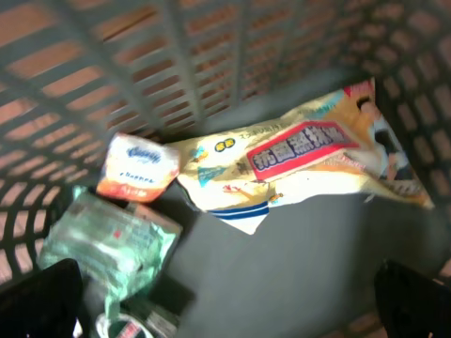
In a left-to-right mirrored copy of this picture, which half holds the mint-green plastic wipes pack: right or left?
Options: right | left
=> right
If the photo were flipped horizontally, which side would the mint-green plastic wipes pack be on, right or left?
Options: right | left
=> right
